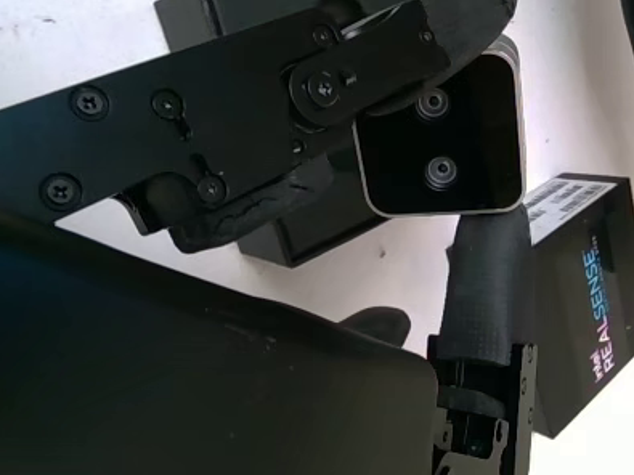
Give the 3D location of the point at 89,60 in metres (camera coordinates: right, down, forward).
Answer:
(-0.069, -0.054, 0.197)

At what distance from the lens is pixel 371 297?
10.47 inches

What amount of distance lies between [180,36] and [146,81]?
4.93 inches

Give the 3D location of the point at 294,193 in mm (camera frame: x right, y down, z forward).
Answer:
(-3, -7, 95)

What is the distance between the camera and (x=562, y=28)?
0.302 meters

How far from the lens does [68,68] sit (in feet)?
0.639

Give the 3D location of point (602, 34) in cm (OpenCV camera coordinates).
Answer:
(15.4, -11.0, 32.0)

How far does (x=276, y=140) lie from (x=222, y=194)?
1.1 cm

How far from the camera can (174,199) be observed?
0.086 m

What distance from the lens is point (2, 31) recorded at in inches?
7.28

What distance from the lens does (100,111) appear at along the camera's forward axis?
77 millimetres

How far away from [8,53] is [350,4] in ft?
0.330

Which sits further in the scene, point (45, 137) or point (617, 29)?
point (617, 29)

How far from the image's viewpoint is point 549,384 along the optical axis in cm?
27.8

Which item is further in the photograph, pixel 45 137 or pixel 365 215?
pixel 365 215

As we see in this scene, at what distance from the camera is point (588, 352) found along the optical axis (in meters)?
0.289

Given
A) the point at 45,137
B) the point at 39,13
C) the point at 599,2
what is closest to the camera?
the point at 45,137

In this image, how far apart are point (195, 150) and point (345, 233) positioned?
0.419 ft

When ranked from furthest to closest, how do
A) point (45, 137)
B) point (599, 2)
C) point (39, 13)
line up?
1. point (599, 2)
2. point (39, 13)
3. point (45, 137)

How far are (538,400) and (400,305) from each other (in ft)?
0.249

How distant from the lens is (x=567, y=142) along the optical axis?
1.041ft

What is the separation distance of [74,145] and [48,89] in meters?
0.132
